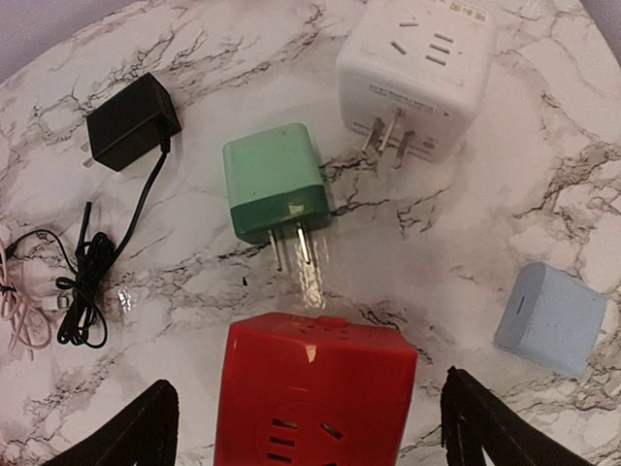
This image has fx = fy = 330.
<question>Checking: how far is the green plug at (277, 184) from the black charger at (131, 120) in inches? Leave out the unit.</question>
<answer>3.7</answer>
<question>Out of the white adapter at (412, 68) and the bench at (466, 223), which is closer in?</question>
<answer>white adapter</answer>
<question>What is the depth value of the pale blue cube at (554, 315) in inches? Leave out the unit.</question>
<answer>4.3</answer>
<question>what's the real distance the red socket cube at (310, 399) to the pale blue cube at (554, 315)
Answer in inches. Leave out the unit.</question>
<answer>4.2</answer>
